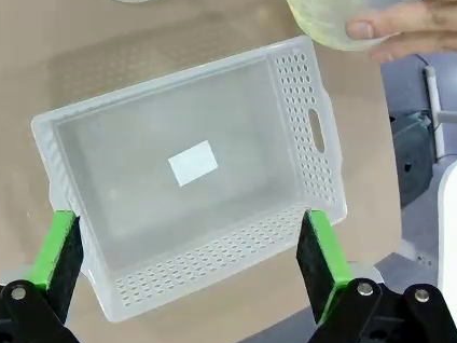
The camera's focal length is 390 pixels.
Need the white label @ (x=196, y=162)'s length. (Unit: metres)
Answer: 0.050 meters
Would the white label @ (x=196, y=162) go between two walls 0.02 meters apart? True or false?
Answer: False
